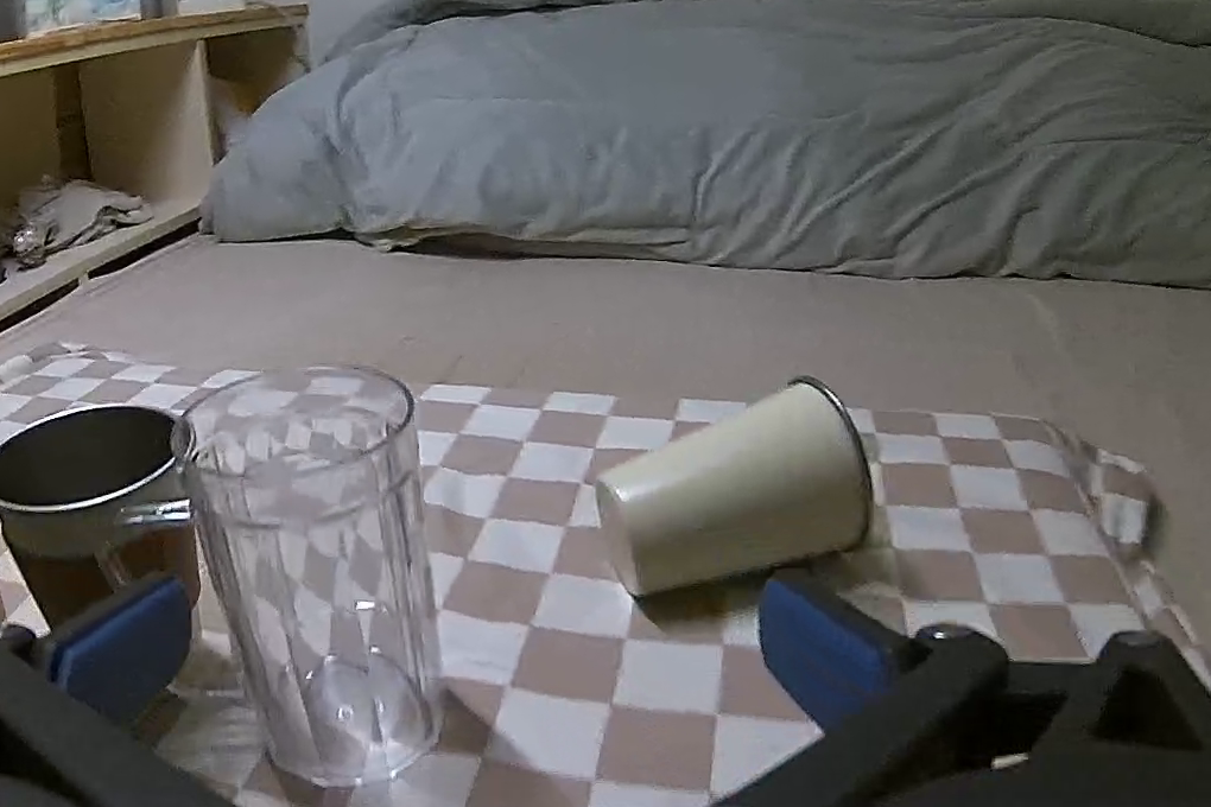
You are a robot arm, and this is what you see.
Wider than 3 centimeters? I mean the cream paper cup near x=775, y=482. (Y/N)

Y.

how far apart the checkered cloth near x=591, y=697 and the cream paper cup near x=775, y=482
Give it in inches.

~4.5 inches.

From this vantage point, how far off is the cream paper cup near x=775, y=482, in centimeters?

~34.9 centimeters.

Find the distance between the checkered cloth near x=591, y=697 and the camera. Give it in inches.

~12.5 inches.

